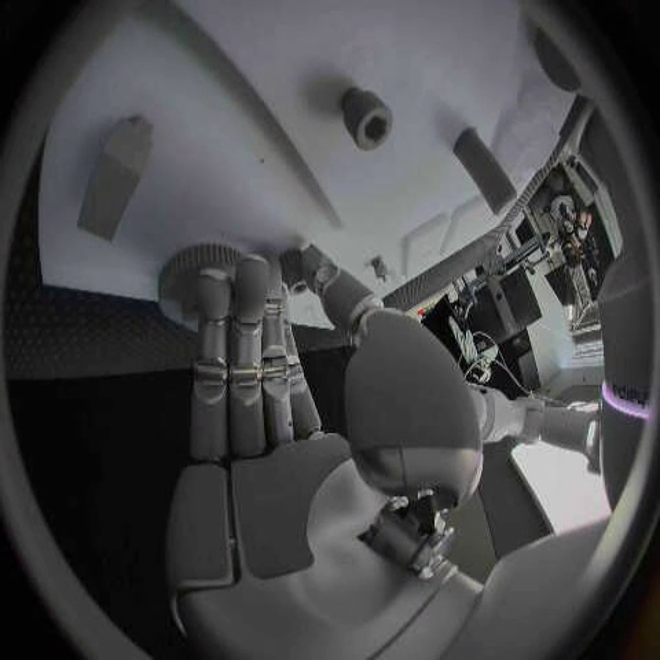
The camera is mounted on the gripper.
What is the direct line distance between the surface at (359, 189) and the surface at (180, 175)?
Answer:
8.6cm.
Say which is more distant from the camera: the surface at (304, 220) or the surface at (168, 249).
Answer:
The surface at (304, 220).
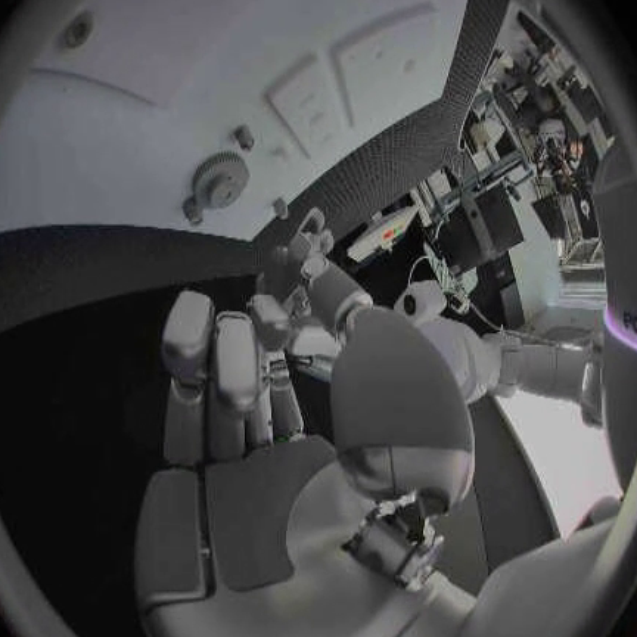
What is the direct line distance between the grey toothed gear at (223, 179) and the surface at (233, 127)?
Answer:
4.1cm.
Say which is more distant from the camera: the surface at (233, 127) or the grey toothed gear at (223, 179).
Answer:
The grey toothed gear at (223, 179).
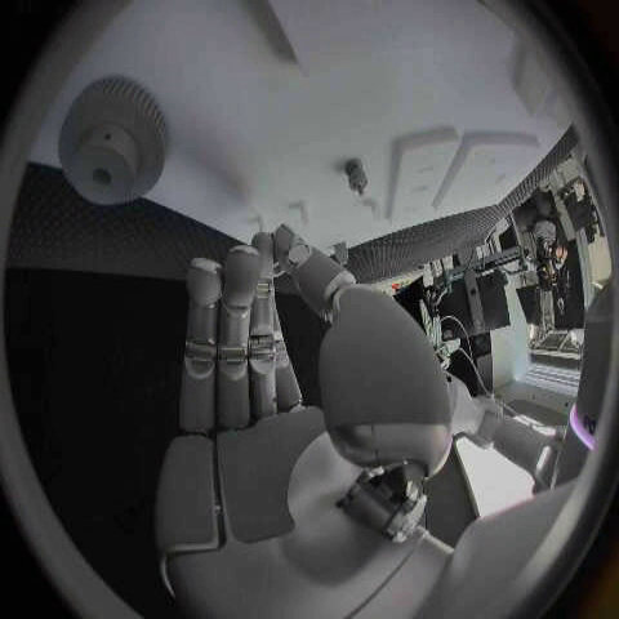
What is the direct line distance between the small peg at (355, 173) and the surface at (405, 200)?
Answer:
8.5cm.
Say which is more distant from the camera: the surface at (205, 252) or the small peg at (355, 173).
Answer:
The surface at (205, 252).
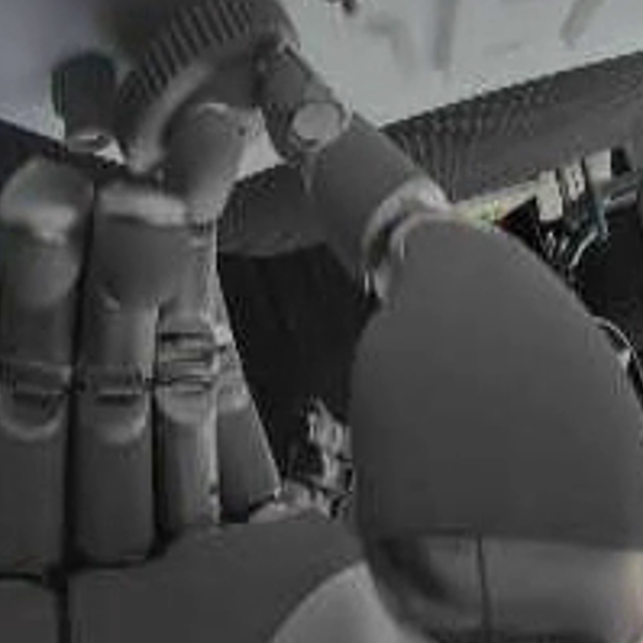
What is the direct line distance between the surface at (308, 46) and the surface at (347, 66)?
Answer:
2.7cm.
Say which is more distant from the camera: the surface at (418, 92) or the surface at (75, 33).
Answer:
The surface at (418, 92).
